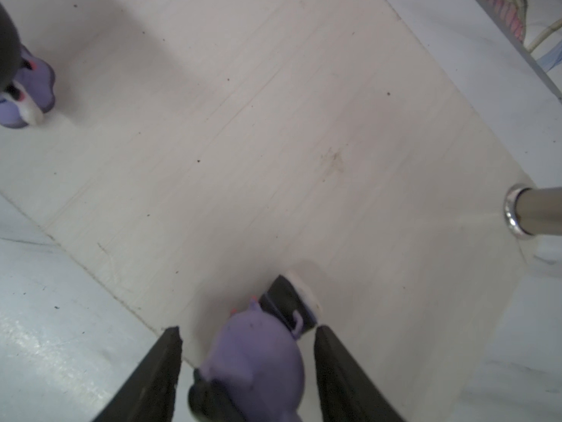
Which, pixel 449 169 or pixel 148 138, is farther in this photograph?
pixel 449 169

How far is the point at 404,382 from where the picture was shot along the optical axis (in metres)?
0.145

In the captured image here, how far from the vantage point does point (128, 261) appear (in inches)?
3.95

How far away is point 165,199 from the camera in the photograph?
0.105m

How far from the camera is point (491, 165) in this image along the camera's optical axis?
0.170 meters

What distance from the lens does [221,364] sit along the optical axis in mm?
79

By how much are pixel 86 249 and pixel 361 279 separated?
127 millimetres

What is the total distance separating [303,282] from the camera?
0.127m

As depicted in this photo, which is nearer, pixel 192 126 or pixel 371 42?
pixel 192 126

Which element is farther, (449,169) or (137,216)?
(449,169)

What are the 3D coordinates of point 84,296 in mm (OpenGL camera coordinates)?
(-123, -50, -148)

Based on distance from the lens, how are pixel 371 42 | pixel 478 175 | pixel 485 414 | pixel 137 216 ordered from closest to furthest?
pixel 137 216, pixel 371 42, pixel 478 175, pixel 485 414

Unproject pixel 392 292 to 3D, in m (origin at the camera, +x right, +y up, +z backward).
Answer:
(0.056, -0.039, -0.144)

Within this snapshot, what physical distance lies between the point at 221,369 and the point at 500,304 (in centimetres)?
16.7

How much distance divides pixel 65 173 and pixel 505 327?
350mm

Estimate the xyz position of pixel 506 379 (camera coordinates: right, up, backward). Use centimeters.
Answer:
(19.2, -13.6, -26.4)

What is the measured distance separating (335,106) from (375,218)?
2.28 inches

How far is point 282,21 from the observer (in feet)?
0.411

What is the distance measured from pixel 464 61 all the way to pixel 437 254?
206 mm

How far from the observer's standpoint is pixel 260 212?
12.0cm

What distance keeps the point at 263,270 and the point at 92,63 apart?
4.42 inches

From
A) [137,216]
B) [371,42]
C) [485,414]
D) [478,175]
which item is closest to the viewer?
[137,216]

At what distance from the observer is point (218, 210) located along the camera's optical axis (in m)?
0.113
